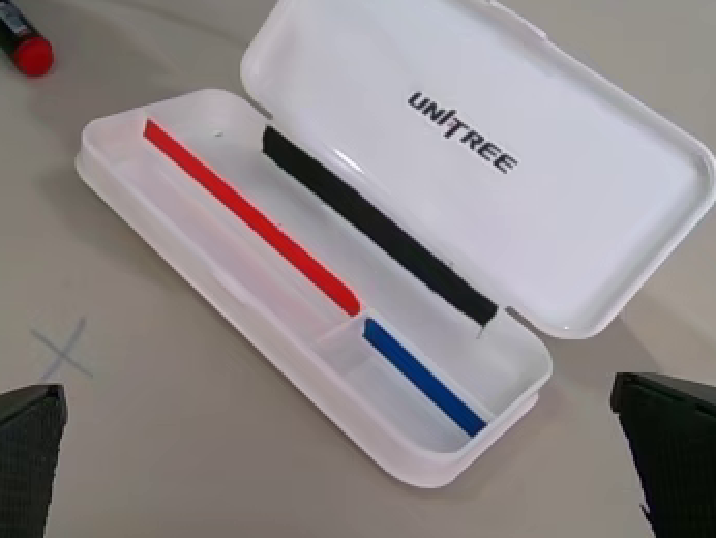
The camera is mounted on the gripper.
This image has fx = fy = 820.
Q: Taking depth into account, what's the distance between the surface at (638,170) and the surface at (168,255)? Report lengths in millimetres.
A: 166 mm
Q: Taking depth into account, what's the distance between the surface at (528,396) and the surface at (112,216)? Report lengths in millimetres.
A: 175 mm
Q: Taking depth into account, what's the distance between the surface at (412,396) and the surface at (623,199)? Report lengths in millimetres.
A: 95 mm
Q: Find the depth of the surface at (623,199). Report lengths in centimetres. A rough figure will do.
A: 27 cm
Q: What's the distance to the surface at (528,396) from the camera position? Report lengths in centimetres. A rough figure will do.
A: 30 cm
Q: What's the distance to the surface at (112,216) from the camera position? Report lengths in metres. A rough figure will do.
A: 0.32 m
